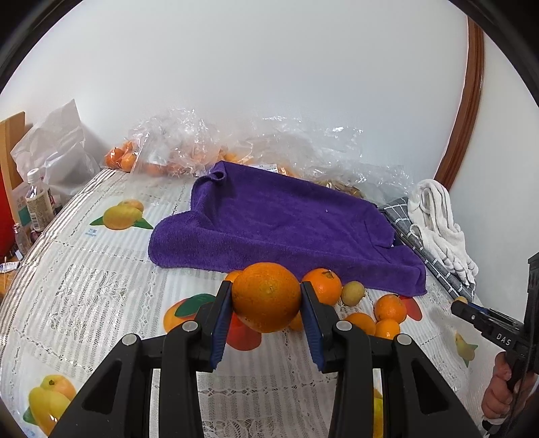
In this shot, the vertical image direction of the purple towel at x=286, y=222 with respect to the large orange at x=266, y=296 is up.
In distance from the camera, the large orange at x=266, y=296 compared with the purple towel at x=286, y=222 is closer.
